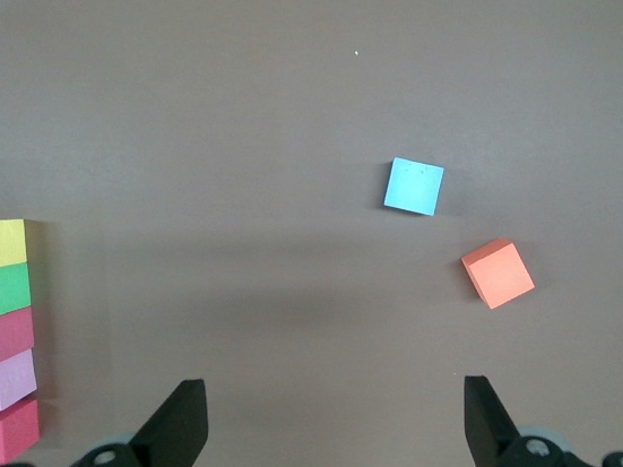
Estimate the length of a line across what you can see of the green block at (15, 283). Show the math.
Actual size ≈ 6.1 cm
Edges: (15, 265), (15, 310)
Size in pixels = 310 − 265 = 45 px
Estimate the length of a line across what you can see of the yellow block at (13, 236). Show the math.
Actual size ≈ 5.9 cm
Edges: (13, 219), (13, 264)
Size in pixels = 264 − 219 = 45 px
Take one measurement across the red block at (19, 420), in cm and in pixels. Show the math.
Actual size ≈ 6.9 cm
Edges: (19, 401), (19, 453)
Size in pixels = 453 − 401 = 52 px
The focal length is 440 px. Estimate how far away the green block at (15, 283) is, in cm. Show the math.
Distance = focal length × actual size / size in pixels = 440 × 6.1 / 45 = 59.6 cm
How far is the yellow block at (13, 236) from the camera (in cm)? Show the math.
Distance = focal length × actual size / size in pixels = 440 × 5.9 / 45 = 57.7 cm
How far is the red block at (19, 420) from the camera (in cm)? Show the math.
Distance = focal length × actual size / size in pixels = 440 × 6.9 / 52 = 58.4 cm
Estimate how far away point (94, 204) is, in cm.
59.6
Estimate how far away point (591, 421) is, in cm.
60.6
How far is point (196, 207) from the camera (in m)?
0.594
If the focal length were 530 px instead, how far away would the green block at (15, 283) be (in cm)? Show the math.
Distance = focal length × actual size / size in pixels = 530 × 6.1 / 45 = 71.8 cm
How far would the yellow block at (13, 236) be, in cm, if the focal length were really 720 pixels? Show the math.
Distance = focal length × actual size / size in pixels = 720 × 5.9 / 45 = 94.4 cm
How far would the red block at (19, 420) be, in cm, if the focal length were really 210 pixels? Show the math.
Distance = focal length × actual size / size in pixels = 210 × 6.9 / 52 = 27.9 cm
